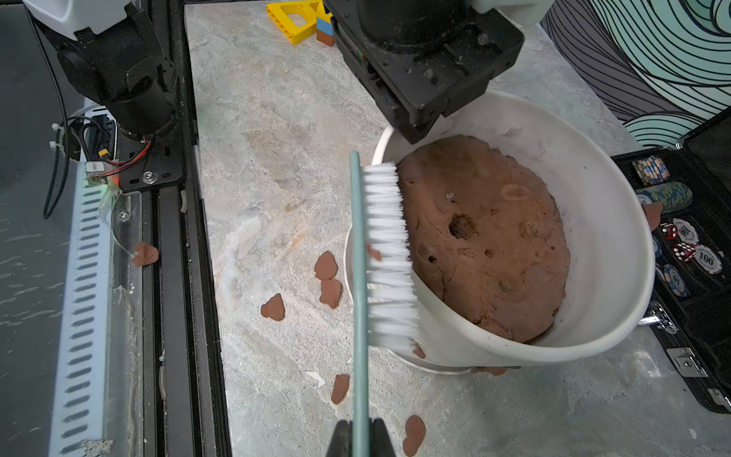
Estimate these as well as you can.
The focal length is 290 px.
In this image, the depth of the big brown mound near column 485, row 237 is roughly 21 cm.
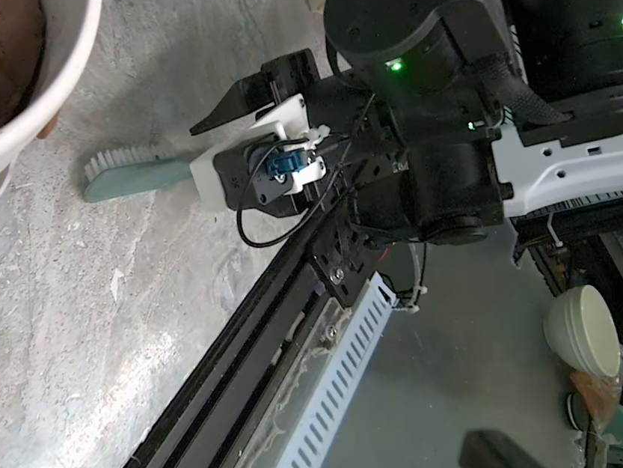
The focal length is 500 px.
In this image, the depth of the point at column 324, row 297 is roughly 48 cm.
